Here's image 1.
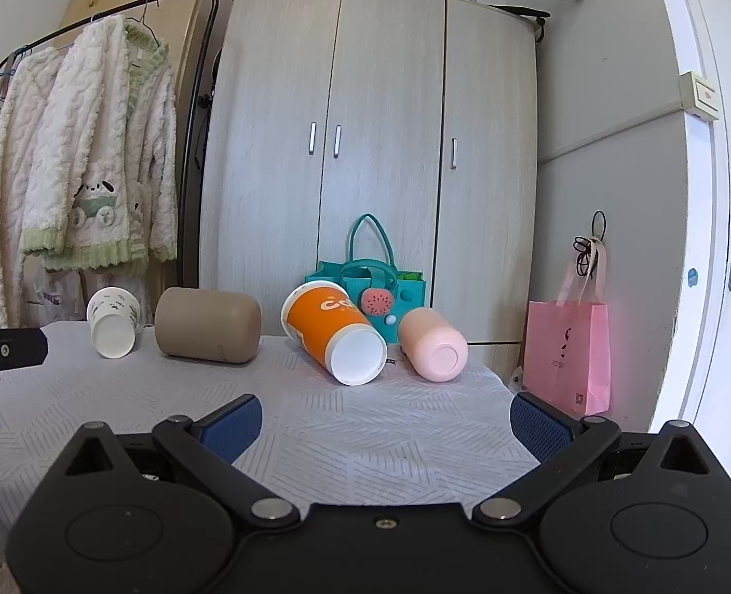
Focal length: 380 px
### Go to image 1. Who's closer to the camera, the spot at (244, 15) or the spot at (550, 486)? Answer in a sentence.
For the spot at (244, 15) versus the spot at (550, 486), closer to the camera is the spot at (550, 486).

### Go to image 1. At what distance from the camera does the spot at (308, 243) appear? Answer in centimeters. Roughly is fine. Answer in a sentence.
The distance between the lens and the spot at (308, 243) is 110 cm.

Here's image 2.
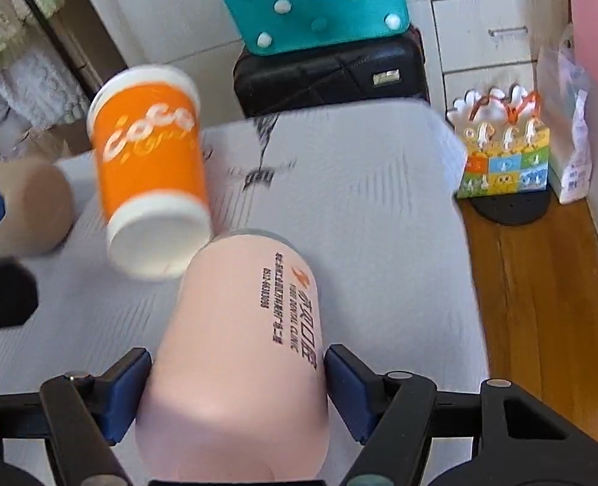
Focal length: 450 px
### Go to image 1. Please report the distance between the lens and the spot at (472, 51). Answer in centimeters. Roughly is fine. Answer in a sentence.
Along the camera's viewing axis, the spot at (472, 51) is 107 cm out.

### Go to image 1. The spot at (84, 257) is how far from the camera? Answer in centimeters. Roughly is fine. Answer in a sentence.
The camera is separated from the spot at (84, 257) by 69 cm.

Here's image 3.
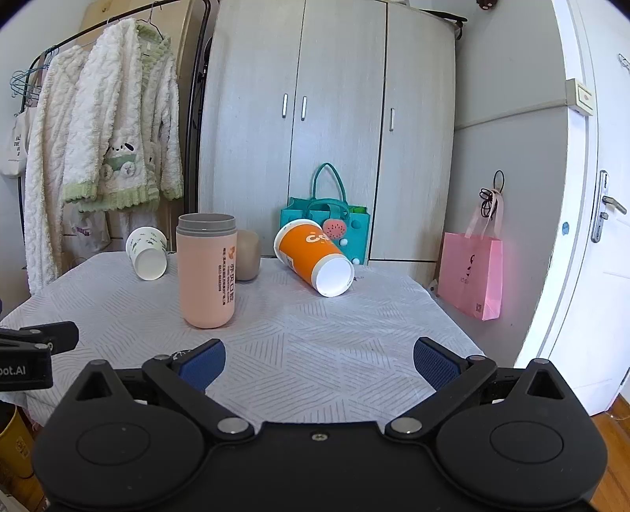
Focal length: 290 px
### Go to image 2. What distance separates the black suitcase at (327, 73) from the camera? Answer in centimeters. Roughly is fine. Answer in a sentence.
The black suitcase at (327, 73) appears at a camera distance of 75 cm.

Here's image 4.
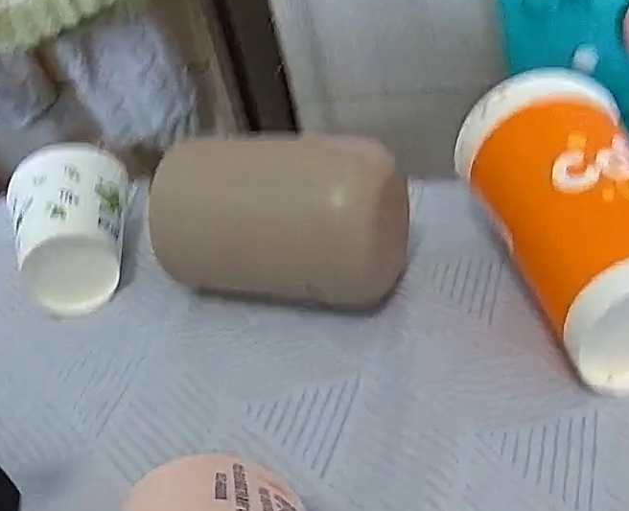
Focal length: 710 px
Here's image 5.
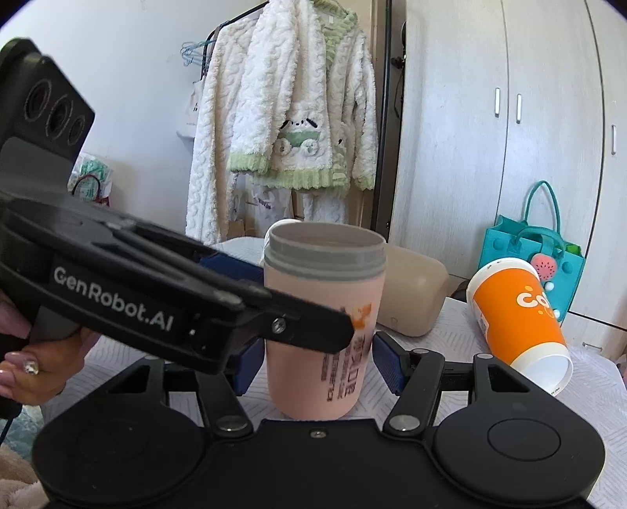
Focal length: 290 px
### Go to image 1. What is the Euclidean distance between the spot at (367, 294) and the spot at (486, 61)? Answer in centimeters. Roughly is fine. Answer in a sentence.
The vector from the spot at (367, 294) to the spot at (486, 61) has a length of 89 cm.

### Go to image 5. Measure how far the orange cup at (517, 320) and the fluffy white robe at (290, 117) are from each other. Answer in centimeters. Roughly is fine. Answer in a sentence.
Going straight from the orange cup at (517, 320) to the fluffy white robe at (290, 117) covers 70 cm.

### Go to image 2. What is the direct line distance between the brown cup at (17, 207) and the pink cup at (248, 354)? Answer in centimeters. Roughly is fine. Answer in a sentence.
The estimated distance from the pink cup at (248, 354) to the brown cup at (17, 207) is 25 cm.

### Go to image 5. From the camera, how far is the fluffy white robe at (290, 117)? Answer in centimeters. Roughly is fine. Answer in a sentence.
From the look of it, the fluffy white robe at (290, 117) is 68 cm from the camera.

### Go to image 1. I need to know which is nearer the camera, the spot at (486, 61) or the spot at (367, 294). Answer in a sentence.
Looking at the spot at (486, 61) and the spot at (367, 294), what sits nearer the lens is the spot at (367, 294).

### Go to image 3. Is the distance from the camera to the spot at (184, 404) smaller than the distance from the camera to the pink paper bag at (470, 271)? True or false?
True

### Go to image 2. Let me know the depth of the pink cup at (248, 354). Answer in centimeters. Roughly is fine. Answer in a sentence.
Measured from the camera, the pink cup at (248, 354) is 12 cm away.

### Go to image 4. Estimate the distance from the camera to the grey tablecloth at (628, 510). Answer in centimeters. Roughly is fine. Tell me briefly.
The depth of the grey tablecloth at (628, 510) is 22 cm.

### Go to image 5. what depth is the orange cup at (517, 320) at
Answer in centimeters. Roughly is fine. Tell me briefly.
The orange cup at (517, 320) sits 20 cm from the camera.

